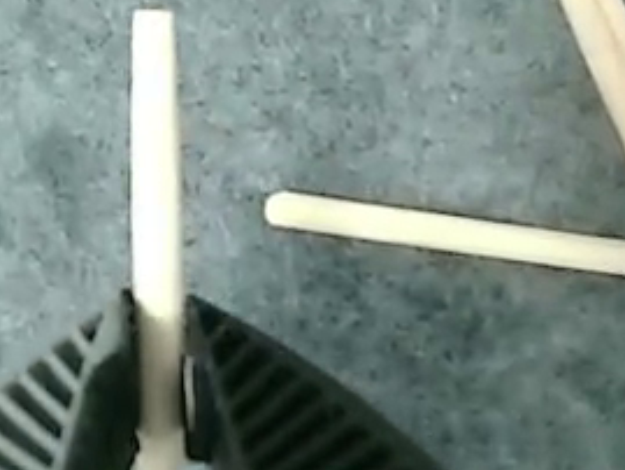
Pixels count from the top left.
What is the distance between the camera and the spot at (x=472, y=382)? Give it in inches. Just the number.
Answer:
6.3
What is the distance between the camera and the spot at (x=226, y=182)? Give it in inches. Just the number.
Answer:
6.3
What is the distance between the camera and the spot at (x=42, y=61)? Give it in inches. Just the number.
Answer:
6.3
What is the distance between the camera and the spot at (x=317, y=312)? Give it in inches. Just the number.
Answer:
6.3
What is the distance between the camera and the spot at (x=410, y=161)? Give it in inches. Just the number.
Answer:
6.4
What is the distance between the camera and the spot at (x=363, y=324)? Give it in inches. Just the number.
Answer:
6.3
